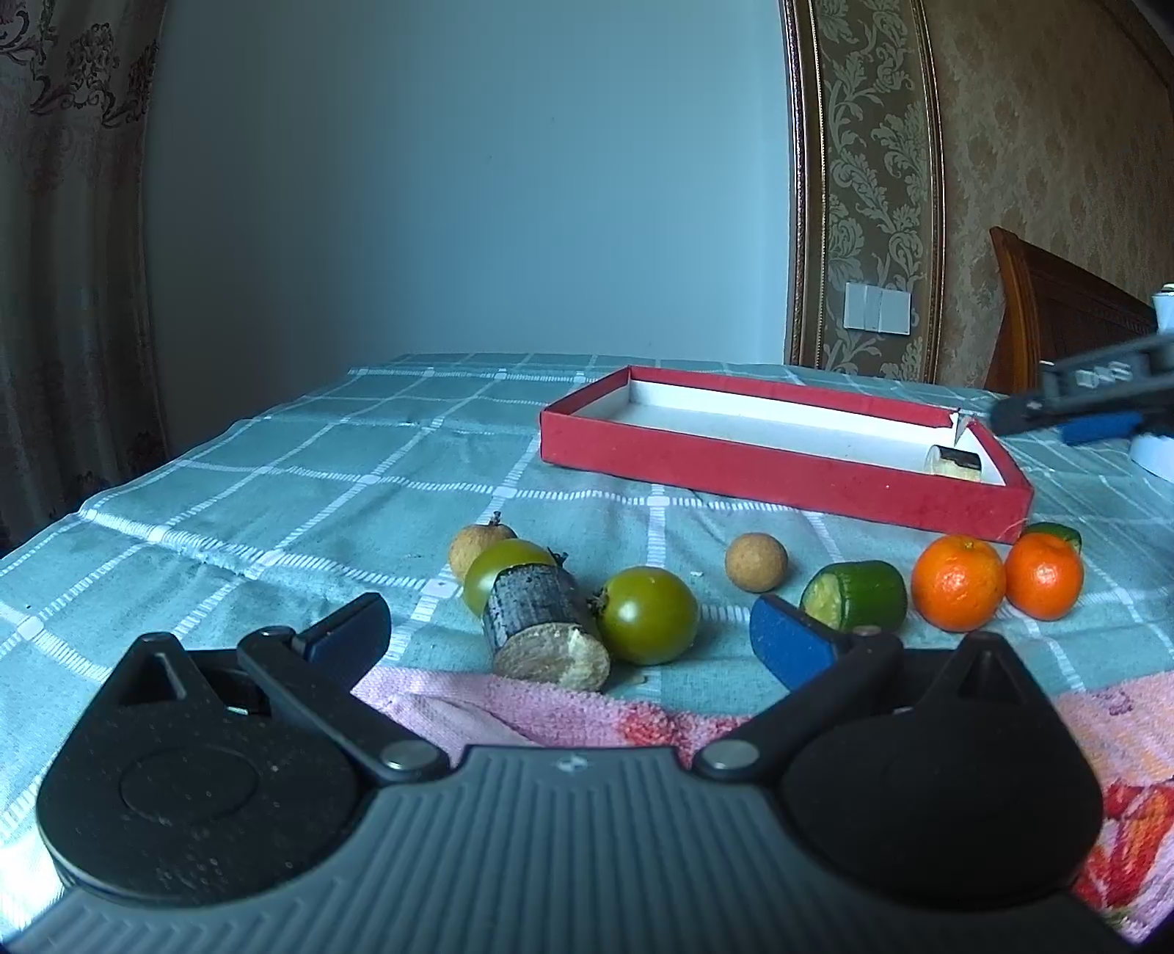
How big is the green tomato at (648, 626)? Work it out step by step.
Physical span ≈ 3.3 cm
Endpoints: (648, 566), (648, 665)
Apparent span = 665 - 566 = 99 px
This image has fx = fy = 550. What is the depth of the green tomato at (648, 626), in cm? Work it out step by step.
Depth = focal length · physical span / apparent span = 550 · 3.3 / 99 = 18.3 cm
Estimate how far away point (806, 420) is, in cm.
44.4
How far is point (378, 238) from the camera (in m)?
0.86
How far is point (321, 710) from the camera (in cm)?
6.7
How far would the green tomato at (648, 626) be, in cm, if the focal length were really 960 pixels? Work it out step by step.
Depth = focal length · physical span / apparent span = 960 · 3.3 / 99 = 32.0 cm
